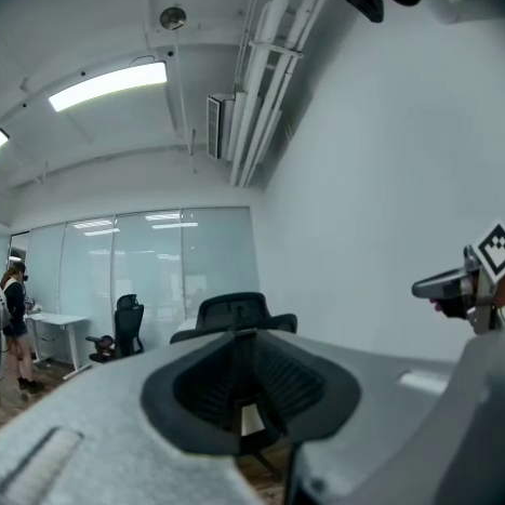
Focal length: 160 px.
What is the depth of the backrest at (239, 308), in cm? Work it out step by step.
Actual size ≈ 28.9 cm
Opposite edges: (198, 315), (265, 304)
Size in pixels = √((265 - 198)² + (315 - 304)²) = 68 px
Distance from the camera = focal length · actual size / size in pixels = 160 · 28.9 / 68 = 68.0 cm
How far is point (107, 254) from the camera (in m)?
2.004
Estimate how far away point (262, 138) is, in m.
1.628
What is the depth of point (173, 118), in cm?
174.4
